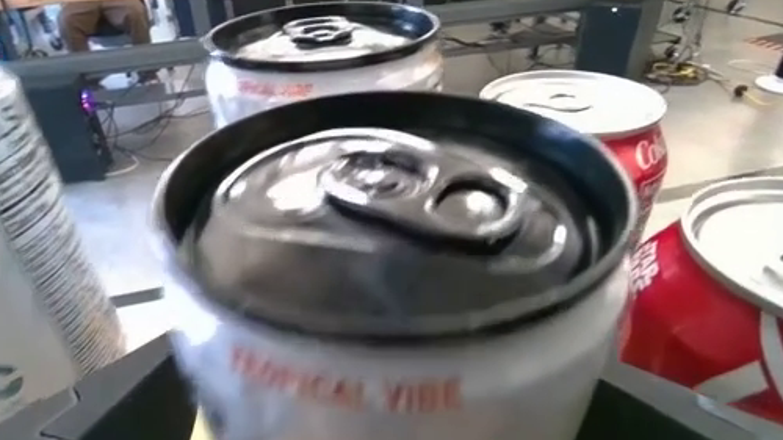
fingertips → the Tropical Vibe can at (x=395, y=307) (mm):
50
